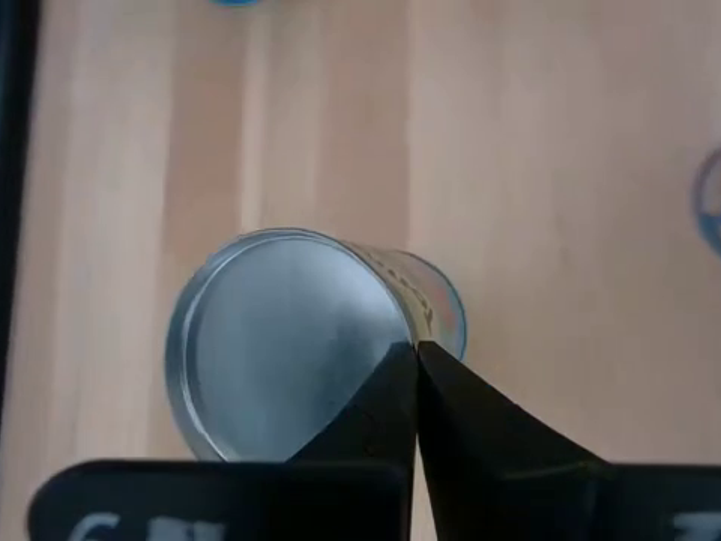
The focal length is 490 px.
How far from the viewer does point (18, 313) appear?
0.945ft

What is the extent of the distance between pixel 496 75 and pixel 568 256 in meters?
0.10

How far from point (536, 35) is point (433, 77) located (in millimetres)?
54

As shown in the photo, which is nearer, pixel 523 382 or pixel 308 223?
pixel 523 382

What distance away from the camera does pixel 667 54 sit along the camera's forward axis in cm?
22.4

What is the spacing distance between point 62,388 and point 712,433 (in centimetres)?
32.6

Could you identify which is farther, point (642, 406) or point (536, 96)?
point (536, 96)

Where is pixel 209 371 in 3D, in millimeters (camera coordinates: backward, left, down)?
(-124, 39, 26)

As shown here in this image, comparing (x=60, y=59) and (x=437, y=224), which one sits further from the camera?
(x=60, y=59)

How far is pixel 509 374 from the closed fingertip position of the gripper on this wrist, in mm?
130

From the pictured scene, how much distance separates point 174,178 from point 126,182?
1.23 inches

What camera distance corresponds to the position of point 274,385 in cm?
12.0

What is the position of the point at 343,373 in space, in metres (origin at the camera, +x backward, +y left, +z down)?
(-0.116, 0.004, 0.025)

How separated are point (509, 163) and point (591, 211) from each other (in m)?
0.04

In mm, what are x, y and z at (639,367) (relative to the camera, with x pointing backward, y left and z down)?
(-210, -122, 43)

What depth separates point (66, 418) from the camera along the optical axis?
0.27m

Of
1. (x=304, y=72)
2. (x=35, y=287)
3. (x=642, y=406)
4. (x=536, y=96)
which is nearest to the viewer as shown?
(x=642, y=406)

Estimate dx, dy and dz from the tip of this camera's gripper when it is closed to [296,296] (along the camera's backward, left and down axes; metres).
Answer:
(-0.012, 0.027, -0.014)

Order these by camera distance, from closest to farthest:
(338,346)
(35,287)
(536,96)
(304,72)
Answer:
1. (338,346)
2. (536,96)
3. (304,72)
4. (35,287)

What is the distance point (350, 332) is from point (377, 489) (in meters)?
0.08

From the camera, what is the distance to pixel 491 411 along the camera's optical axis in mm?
72

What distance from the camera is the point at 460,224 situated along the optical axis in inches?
9.30

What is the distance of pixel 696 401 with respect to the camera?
204mm

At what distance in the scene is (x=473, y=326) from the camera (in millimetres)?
228

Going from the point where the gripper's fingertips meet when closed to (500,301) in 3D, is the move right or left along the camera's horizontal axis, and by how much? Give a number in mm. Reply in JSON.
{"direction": "right", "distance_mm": 54}

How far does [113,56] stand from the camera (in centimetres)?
29.7

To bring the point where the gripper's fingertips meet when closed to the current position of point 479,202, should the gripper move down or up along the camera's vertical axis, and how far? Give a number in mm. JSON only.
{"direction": "up", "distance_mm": 53}
